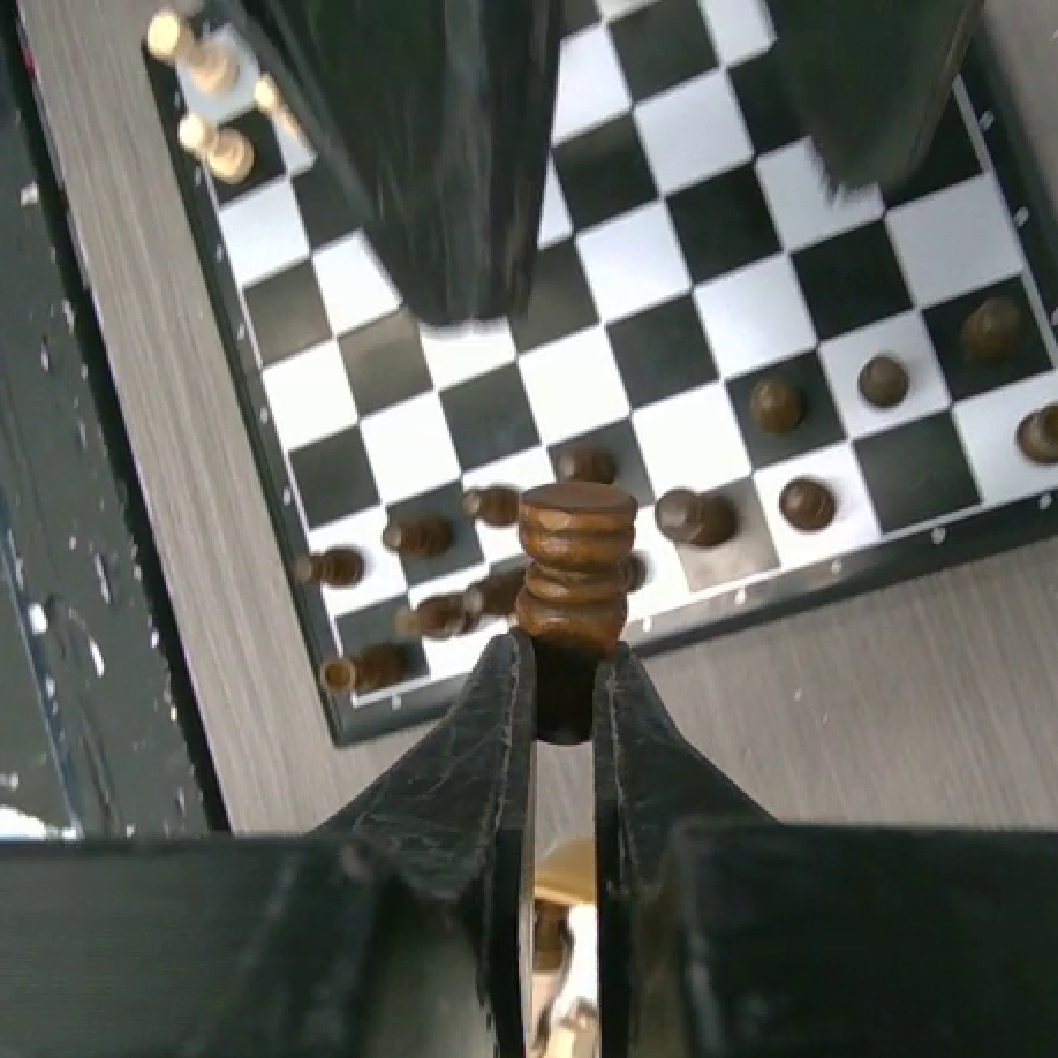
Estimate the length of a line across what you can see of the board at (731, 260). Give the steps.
True span: about 27.9 cm
Edges: (241, 389), (1039, 180)
Span in pixels = sqrt((1039 - 241)^2 + (389 - 180)^2) = 825 px
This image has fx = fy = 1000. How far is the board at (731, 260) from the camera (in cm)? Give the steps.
Depth = focal length * true span / span in pixels = 1000 * 27.9 / 825 = 33.8 cm
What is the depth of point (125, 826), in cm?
40.4
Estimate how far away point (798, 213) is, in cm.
31.4
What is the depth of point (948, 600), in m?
0.32
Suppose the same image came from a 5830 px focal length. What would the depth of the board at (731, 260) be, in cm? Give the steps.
Depth = focal length * true span / span in pixels = 5830 * 27.9 / 825 = 197.2 cm
